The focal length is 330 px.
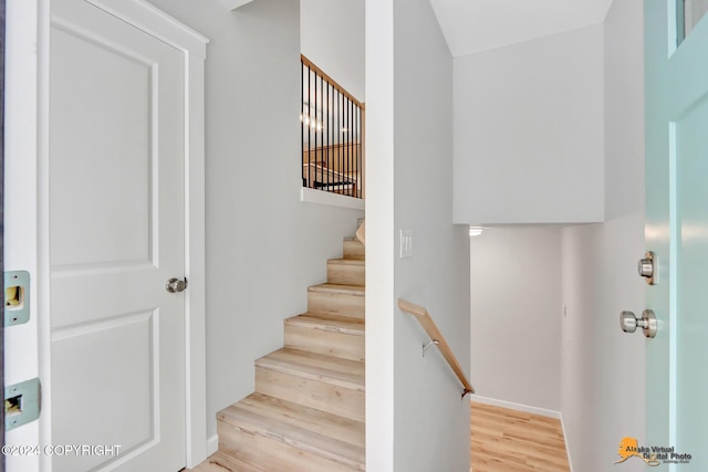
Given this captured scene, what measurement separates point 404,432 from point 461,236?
4.99 feet

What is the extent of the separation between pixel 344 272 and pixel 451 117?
1452 mm

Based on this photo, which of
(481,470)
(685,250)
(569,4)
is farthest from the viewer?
(481,470)

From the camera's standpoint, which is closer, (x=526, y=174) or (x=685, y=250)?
(x=685, y=250)

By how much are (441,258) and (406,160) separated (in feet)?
2.57

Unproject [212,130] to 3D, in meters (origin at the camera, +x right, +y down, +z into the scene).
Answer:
(-0.78, -0.58, 1.80)

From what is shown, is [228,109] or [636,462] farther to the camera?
[228,109]

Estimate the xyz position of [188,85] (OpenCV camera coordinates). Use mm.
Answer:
(-821, -747, 1616)

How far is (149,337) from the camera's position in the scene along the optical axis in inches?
58.2

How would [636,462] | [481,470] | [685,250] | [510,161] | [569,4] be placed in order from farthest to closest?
[481,470] > [510,161] > [569,4] > [636,462] > [685,250]

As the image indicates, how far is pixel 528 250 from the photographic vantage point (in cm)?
466

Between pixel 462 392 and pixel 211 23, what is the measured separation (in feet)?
9.59

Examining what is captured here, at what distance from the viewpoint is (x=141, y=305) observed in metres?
1.43

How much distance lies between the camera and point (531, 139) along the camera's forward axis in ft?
6.43

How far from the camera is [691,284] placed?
640 millimetres

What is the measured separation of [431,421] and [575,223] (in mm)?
1402

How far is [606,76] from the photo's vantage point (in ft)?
5.59

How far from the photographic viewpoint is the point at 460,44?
2039 mm

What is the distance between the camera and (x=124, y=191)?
1.37 metres

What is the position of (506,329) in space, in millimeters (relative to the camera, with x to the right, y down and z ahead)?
(2262, 1398, 4840)

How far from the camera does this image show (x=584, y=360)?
2.51 meters

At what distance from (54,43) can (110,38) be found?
0.68 ft

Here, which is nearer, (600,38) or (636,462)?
(636,462)
